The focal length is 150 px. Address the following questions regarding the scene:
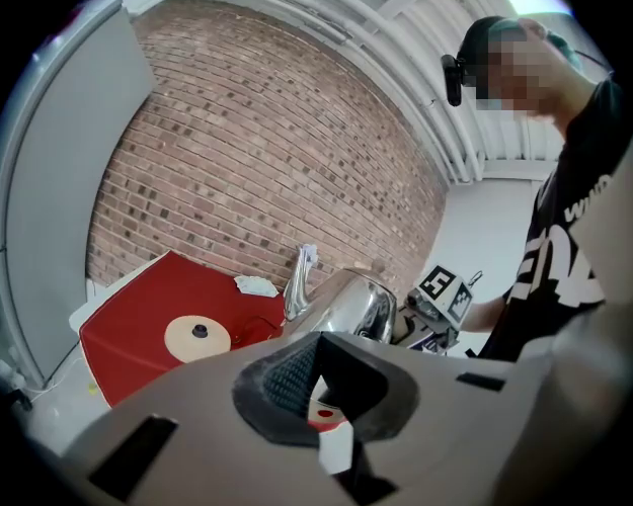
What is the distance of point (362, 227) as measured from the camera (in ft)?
3.540

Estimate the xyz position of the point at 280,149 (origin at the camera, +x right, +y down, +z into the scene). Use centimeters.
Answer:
(-20.0, -57.0, 73.3)

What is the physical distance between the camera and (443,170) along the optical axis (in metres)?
1.471

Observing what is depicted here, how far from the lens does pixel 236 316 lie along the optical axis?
0.467 meters

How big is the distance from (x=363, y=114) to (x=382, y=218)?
0.823m

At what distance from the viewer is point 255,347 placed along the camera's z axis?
7.7 cm

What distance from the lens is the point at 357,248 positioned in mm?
1097

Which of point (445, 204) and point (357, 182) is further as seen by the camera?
point (445, 204)

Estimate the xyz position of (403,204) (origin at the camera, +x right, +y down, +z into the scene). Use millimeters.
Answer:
(785, -436, 1239)

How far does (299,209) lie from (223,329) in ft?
2.284

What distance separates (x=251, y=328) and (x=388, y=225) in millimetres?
1203

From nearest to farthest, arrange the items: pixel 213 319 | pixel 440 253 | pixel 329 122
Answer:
1. pixel 213 319
2. pixel 329 122
3. pixel 440 253

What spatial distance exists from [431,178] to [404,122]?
68.8 cm

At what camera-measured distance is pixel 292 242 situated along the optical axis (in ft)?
2.886

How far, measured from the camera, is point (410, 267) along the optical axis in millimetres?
1479

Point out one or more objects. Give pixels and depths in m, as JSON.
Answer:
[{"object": "kettle", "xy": [355, 305], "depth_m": 0.168}]

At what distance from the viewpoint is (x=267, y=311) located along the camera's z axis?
60.3 cm

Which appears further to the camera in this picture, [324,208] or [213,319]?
[324,208]
